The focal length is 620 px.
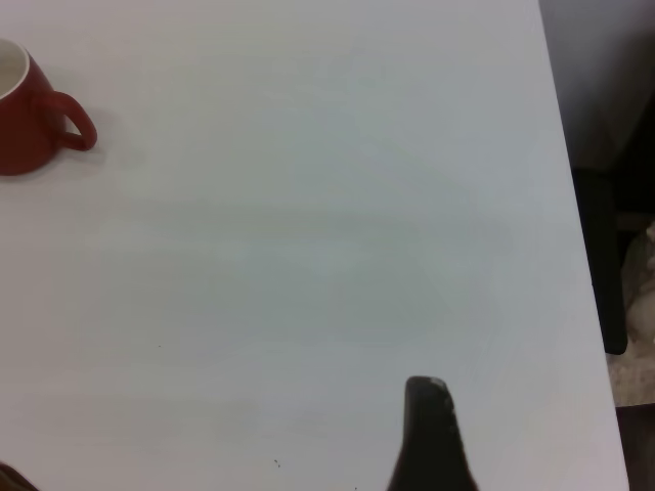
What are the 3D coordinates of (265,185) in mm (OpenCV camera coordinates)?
(-50, -58, 554)

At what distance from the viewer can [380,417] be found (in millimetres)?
464

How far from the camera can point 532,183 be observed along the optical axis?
572 millimetres

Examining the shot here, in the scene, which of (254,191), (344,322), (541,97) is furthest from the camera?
(541,97)

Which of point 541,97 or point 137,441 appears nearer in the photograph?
point 137,441

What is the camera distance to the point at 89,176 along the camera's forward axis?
21.56 inches

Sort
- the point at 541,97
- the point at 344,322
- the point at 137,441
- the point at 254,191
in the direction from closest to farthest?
1. the point at 137,441
2. the point at 344,322
3. the point at 254,191
4. the point at 541,97

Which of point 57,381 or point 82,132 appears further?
point 82,132

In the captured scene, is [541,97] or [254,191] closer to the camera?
[254,191]

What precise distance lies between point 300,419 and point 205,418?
69 mm

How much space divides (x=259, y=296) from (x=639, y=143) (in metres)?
0.81

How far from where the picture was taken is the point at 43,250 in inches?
20.17

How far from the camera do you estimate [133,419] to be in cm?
45.3

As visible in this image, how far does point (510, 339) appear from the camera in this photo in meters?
0.50

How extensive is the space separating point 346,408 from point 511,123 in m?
0.32

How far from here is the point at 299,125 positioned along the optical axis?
1.930 ft

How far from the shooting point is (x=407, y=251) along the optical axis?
53.1cm

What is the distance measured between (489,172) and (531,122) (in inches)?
3.05

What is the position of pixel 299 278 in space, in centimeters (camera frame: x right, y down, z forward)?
(-1.9, 2.3, 51.4)

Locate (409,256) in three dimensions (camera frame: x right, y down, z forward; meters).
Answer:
(0.075, 0.005, 0.529)

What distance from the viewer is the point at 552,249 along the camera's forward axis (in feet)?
1.77

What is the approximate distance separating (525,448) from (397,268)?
168 millimetres
